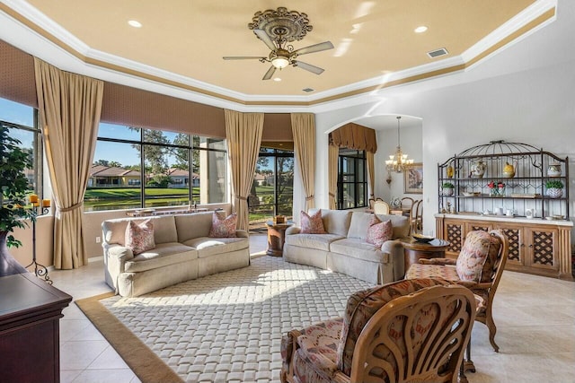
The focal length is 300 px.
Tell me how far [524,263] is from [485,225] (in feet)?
2.42

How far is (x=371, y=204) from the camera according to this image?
30.2ft

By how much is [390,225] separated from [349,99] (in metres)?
3.48

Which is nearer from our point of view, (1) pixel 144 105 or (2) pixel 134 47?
(2) pixel 134 47

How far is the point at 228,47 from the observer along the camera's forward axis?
15.1 ft

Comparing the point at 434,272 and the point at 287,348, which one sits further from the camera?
the point at 434,272

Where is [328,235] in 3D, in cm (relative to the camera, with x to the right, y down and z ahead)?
(71, 76, 518)

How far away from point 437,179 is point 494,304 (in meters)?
2.80

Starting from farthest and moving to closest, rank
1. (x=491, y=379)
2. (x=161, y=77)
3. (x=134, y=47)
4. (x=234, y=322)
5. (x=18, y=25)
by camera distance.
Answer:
(x=161, y=77) > (x=134, y=47) > (x=18, y=25) > (x=234, y=322) > (x=491, y=379)

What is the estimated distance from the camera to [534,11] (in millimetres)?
3504

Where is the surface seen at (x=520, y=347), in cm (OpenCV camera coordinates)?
(199, 133, 255)

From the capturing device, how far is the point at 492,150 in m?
5.29

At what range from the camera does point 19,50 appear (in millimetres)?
4164

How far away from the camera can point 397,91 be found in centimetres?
608

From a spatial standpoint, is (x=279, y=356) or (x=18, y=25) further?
(x=18, y=25)

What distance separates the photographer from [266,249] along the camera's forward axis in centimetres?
635

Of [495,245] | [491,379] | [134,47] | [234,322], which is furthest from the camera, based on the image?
[134,47]

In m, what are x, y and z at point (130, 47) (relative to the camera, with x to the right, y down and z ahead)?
(-2.41, -2.21, 4.61)

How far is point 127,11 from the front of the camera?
3.62 metres

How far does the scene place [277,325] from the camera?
9.79 ft

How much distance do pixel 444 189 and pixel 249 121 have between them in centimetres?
466

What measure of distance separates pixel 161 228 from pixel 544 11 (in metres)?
5.67

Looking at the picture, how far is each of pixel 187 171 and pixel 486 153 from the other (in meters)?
6.24
